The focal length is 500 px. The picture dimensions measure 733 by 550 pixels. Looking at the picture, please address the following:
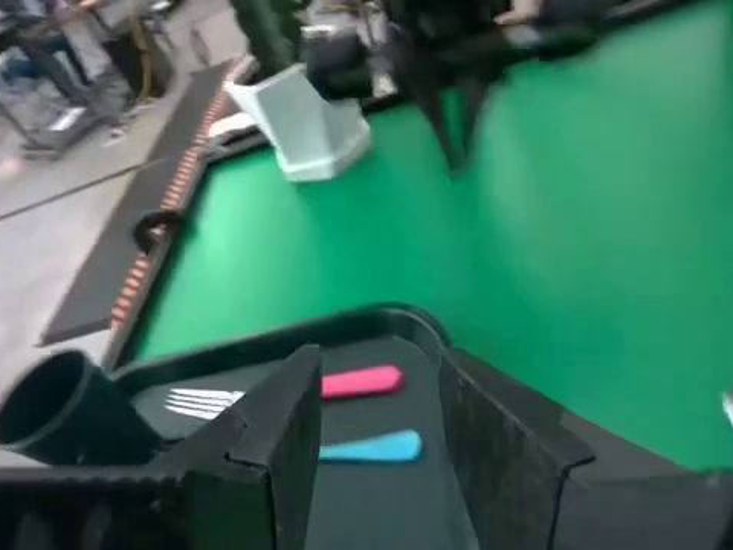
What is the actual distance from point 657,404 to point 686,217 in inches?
6.52

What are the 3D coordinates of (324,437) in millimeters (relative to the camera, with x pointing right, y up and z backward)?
(-33, -127, -383)

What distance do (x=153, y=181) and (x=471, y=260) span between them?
2995 millimetres

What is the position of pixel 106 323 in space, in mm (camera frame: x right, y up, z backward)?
(-1160, -214, -2120)

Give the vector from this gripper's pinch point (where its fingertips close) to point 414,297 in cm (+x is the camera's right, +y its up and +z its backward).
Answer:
(3.9, 0.0, -33.8)

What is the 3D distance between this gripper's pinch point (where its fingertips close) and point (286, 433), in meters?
0.05

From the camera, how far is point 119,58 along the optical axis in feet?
13.46

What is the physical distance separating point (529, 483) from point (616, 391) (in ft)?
1.03

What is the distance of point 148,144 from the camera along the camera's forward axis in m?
3.54

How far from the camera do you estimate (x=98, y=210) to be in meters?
3.05

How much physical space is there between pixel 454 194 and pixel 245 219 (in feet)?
0.91

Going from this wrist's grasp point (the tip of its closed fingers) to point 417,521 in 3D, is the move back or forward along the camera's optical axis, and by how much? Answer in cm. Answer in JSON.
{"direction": "forward", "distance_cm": 21.0}

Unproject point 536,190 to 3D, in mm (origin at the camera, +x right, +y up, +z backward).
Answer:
(163, 82, -488)

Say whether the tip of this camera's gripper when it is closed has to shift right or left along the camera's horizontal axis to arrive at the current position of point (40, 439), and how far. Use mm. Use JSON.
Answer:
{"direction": "left", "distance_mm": 222}

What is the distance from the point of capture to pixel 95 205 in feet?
10.21

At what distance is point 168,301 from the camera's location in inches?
22.75

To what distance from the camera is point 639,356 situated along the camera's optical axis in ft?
1.16

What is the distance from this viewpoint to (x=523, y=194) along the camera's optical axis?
490 mm

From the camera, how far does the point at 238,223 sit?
2.108ft

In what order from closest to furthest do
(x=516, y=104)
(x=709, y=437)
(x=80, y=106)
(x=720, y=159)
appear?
(x=709, y=437) → (x=720, y=159) → (x=516, y=104) → (x=80, y=106)

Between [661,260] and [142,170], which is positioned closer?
[661,260]

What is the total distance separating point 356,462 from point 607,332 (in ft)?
0.68

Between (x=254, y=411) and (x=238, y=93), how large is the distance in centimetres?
56.8

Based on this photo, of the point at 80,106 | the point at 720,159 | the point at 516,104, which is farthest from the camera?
the point at 80,106

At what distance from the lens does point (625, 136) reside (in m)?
0.50

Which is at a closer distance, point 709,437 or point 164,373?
point 709,437
